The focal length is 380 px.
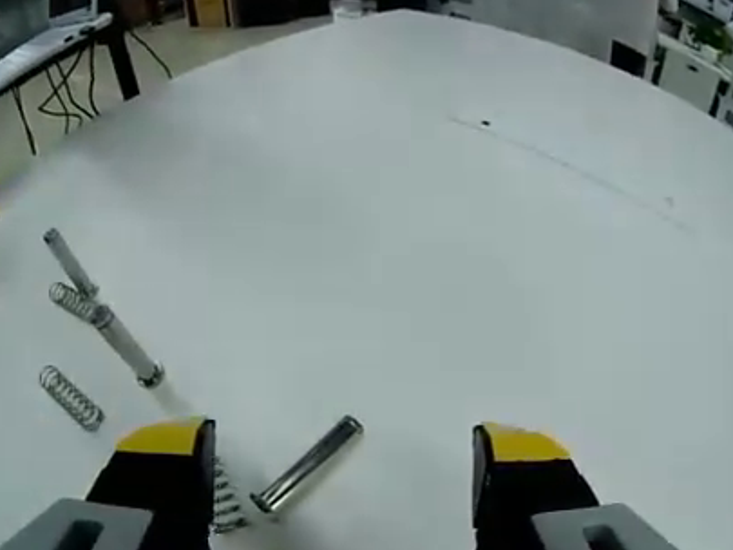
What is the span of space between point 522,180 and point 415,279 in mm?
157

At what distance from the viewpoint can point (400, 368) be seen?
7.69 inches

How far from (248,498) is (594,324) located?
218mm

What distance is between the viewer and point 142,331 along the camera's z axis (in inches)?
8.05

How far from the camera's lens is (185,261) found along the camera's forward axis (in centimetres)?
24.5

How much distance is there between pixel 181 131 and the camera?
1.250ft

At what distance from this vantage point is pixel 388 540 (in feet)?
0.449

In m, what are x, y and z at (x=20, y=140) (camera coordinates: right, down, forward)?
(-2.843, -1.107, 2.058)

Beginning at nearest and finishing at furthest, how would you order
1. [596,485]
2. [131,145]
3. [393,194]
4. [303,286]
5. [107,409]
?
[596,485] < [107,409] < [303,286] < [393,194] < [131,145]

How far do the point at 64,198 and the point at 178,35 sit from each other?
5305 mm

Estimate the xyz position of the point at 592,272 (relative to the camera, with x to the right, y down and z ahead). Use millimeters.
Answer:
(162, -1, 241)

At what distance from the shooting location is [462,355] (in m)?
0.200

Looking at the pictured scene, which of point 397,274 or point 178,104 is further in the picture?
point 178,104

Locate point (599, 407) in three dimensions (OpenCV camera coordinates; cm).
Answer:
(13.0, 7.4, 17.5)

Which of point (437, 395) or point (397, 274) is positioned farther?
point (397, 274)

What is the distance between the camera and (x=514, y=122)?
0.393m

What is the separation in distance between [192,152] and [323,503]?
338 millimetres

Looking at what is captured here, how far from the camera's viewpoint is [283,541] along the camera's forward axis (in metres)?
0.134

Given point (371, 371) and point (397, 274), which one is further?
point (397, 274)

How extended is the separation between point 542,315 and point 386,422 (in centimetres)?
11.5

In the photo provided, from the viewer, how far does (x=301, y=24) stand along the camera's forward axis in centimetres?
384.7

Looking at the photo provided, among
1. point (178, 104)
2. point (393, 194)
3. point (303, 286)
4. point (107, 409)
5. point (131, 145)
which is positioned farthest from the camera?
point (178, 104)

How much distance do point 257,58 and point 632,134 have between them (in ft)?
1.969
